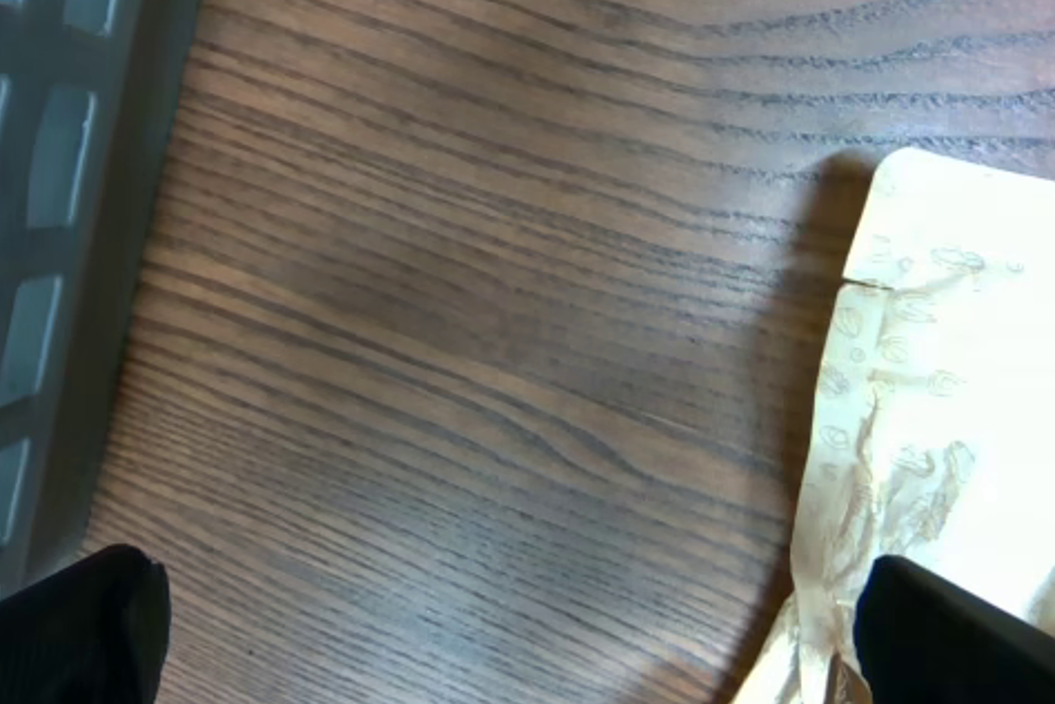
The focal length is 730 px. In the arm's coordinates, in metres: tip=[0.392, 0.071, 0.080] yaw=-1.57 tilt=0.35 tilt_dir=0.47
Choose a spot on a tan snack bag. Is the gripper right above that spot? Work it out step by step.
Tan snack bag: at (1011, 457)
Spot straight below the gripper: (555, 422)
Gap right in the picture ~ 0.082 m
Gap up in the picture ~ 0.009 m (as if seen from straight overhead; perspective puts the point's pixel below the landing spot)
Picture right, in the arm's axes = (cos(yaw), sin(yaw)) = (cos(-1.57), sin(-1.57)) = (0.001, -1.000)
Picture up, in the arm's axes = (-sin(yaw), cos(yaw)) = (1.000, 0.001)
Move = gap right * picture right + gap up * picture up = 0.082 * (0.001, -1.000) + 0.009 * (1.000, 0.001) = (0.009, -0.082) m
Goal = tip + move = (0.392, 0.071) + (0.009, -0.082) = (0.401, -0.011) m
Length of the move = sqrt(0.009**2 + (-0.082)**2) = 0.082 m
Lined up (within 0.02 m)? 0.082 >= 0.02, so no
